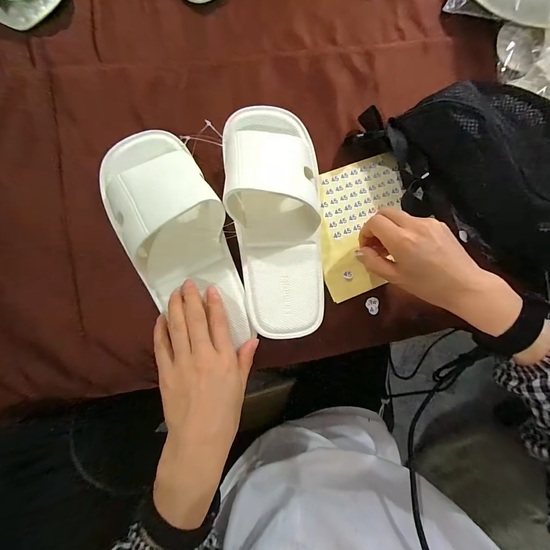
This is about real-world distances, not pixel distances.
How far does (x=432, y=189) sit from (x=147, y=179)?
0.348 m

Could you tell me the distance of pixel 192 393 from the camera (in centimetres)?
24.9

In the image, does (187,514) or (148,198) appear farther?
(148,198)

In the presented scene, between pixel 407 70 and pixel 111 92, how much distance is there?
1.298 ft

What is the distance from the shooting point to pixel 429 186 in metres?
0.374

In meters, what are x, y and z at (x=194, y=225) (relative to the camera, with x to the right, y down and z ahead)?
(-0.094, -0.058, 0.335)

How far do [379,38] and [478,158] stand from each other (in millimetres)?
227

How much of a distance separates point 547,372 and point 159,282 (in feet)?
1.247

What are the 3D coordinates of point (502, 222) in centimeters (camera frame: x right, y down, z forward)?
(28.5, -6.6, 36.0)

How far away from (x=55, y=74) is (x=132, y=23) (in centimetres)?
12.3

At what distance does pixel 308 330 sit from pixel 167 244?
190 mm

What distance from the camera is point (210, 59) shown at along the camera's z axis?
388 mm

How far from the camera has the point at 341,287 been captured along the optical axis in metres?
0.349

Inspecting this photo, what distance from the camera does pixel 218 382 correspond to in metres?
0.258

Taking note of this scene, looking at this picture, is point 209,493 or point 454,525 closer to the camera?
point 209,493

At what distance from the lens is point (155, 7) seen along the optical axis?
38.9cm

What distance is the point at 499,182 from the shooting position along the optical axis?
35.3 centimetres

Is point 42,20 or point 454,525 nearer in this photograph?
point 454,525

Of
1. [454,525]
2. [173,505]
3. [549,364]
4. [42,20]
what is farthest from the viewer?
[42,20]

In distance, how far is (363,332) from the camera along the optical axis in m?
0.360

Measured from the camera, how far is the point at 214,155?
350 millimetres

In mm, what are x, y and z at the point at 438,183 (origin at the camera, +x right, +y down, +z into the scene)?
(211, -118, 372)

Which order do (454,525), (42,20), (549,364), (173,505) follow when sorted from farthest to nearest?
(42,20)
(454,525)
(549,364)
(173,505)
